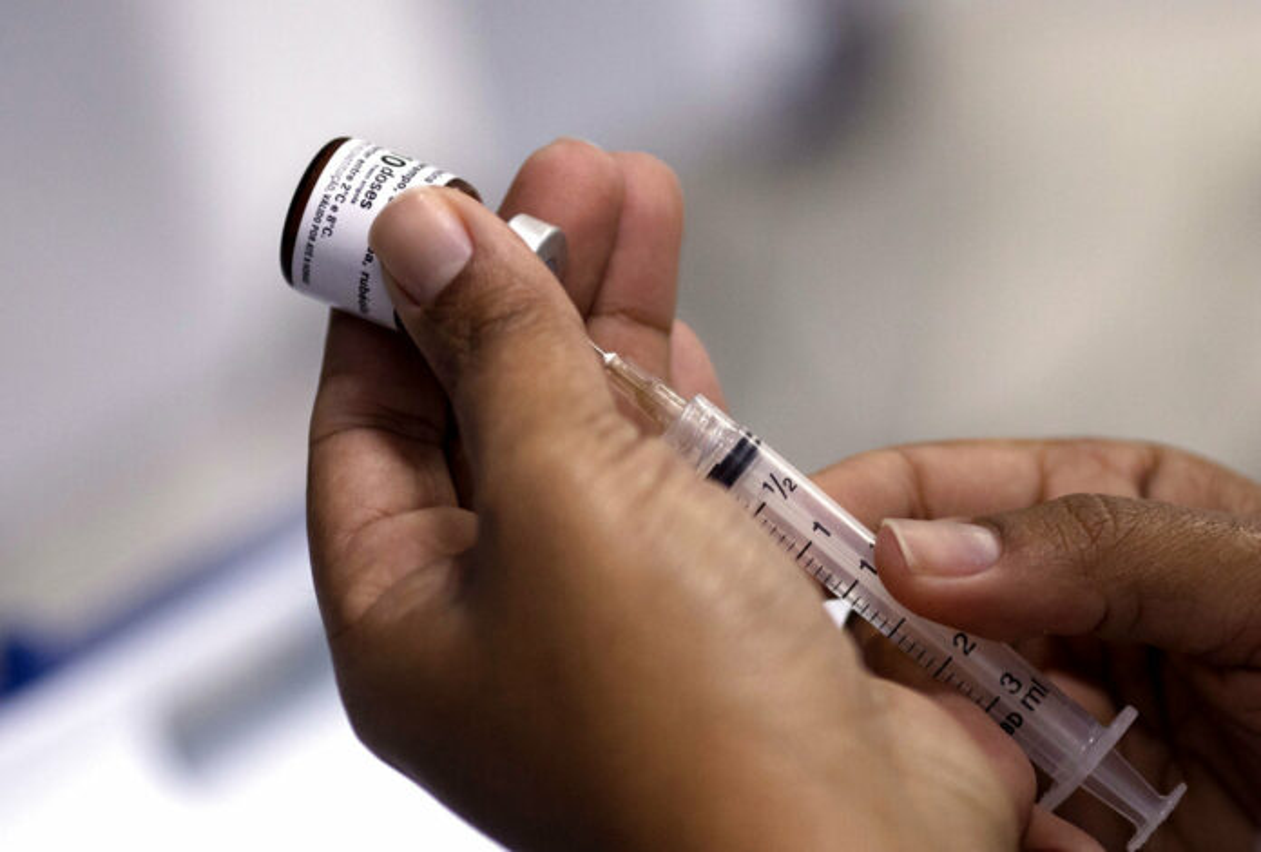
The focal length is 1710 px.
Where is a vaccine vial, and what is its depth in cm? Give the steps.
Location: (346, 223)
Edges: (319, 300), (379, 145)
Apparent size = sqrt((379 - 319)^2 + (300 - 145)^2) = 166 px
Actual size: about 2.3 cm
Distance from the camera = focal length * actual size / apparent size = 1710 * 2.3 / 166 = 23.7 cm
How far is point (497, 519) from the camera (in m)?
0.212
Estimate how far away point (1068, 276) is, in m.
0.348
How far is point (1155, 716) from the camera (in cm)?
27.6
